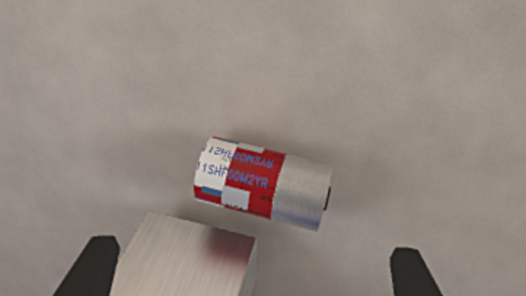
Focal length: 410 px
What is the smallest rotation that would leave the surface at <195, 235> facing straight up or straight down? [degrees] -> 67
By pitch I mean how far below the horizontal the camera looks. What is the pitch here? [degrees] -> 65
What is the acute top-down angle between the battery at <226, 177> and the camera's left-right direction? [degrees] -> 9
